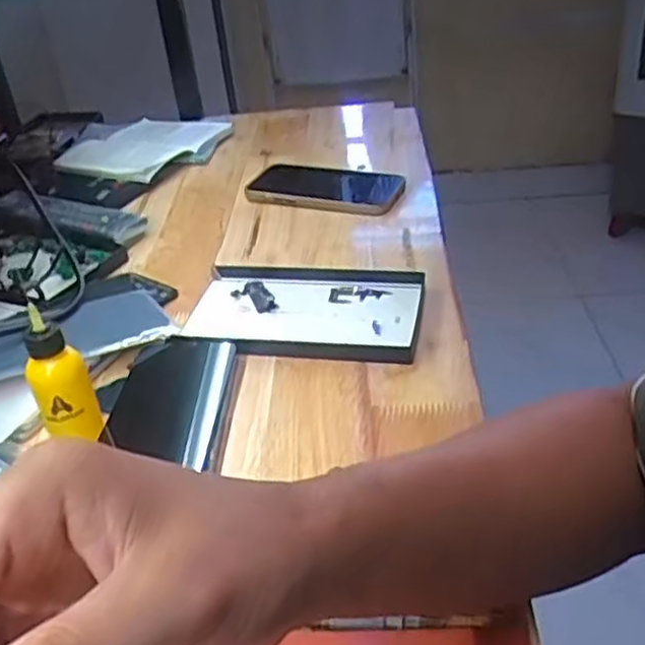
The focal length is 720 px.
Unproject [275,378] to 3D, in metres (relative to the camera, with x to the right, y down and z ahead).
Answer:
(-0.034, 0.040, 0.520)

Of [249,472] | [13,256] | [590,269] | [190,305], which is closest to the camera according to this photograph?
[249,472]

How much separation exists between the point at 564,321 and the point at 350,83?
2.423 ft

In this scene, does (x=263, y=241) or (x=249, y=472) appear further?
(x=263, y=241)

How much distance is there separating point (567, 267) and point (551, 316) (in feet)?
0.411

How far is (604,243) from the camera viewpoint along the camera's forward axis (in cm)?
165.1

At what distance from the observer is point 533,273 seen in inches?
63.70

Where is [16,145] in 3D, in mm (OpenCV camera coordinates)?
(-394, -228, 922)

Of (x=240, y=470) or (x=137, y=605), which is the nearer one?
(x=137, y=605)

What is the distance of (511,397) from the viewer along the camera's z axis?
1711 millimetres

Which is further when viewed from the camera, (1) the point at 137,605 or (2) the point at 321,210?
(2) the point at 321,210

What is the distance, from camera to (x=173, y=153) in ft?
2.696

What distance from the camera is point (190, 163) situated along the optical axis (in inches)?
32.65

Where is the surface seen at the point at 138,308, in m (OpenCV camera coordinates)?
(-0.149, -0.012, 0.583)

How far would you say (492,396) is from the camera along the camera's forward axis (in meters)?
1.717

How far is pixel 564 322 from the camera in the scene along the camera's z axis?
62.49 inches

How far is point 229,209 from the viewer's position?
74.5 centimetres

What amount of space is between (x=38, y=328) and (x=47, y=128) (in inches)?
23.58

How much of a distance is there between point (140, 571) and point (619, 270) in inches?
62.28

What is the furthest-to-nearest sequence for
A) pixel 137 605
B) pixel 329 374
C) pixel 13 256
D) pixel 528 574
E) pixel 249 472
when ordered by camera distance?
pixel 13 256
pixel 329 374
pixel 249 472
pixel 528 574
pixel 137 605

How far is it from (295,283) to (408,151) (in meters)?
0.465

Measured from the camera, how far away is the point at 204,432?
640 millimetres

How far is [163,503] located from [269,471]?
253 millimetres
